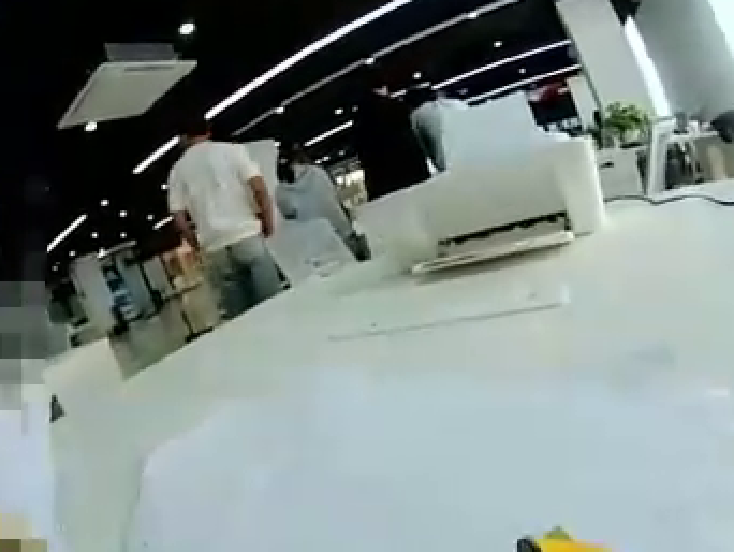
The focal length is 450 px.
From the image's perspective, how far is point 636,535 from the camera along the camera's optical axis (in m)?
0.135

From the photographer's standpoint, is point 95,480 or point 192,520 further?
point 95,480

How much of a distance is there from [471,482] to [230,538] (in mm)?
136

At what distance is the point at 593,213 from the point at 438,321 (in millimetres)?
356

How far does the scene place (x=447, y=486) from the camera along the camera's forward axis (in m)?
0.214

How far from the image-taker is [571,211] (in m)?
0.661

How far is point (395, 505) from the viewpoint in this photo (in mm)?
211

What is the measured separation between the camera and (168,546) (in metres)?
0.214

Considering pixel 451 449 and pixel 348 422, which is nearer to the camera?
pixel 451 449

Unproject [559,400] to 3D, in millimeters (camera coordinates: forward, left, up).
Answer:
(258, -123, -72)

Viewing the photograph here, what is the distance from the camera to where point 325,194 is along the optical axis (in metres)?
3.116

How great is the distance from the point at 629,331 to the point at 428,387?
0.555 feet

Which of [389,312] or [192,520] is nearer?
[192,520]

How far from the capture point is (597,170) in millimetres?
621

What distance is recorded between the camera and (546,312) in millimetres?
410

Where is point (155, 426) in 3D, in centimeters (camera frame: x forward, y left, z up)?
(44.1, 23.2, -16.5)

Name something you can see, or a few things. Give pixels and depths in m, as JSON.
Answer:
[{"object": "single sheet", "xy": [441, 318], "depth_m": 0.500}, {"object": "white printer", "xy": [483, 205], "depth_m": 0.732}]

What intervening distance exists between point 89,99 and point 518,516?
3576mm
